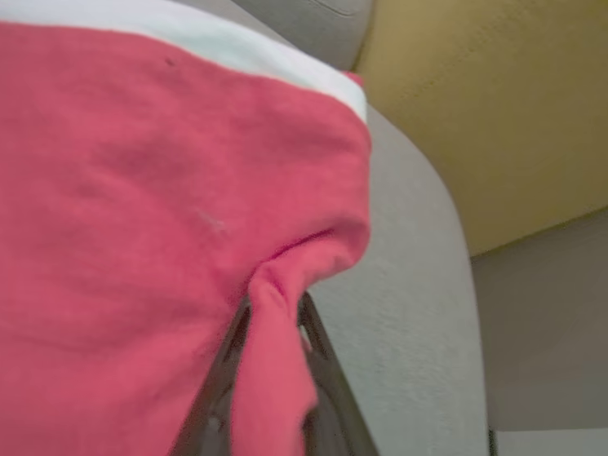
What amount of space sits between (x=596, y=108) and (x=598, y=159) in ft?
0.218

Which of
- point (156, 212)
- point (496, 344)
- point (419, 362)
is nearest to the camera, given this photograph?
point (156, 212)

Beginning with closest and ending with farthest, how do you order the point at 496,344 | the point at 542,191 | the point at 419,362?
the point at 419,362, the point at 542,191, the point at 496,344

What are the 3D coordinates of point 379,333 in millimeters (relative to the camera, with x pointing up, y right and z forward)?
(-56, 40, 214)

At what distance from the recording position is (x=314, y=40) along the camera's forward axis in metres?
0.431

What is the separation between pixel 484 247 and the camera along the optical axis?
55.7cm

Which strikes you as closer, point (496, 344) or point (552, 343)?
point (552, 343)

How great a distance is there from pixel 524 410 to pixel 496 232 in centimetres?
25.9

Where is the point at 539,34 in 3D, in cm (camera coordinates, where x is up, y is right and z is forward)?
(15.4, 18.7, 35.0)

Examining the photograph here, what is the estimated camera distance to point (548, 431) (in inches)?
26.09

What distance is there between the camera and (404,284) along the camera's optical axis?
0.827ft

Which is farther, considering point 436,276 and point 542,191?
point 542,191

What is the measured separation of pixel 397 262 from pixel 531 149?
255mm

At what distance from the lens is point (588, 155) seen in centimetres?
42.1

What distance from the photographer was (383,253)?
0.250m

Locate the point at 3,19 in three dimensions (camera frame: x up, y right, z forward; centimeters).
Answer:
(7.9, -11.3, 14.7)

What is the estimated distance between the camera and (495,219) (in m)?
0.512

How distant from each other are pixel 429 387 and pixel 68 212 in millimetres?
204

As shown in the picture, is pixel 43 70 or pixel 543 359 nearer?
pixel 43 70

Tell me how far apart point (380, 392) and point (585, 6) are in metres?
0.329

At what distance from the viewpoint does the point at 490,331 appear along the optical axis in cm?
56.6

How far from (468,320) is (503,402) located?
344mm

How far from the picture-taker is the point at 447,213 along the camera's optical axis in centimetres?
36.2
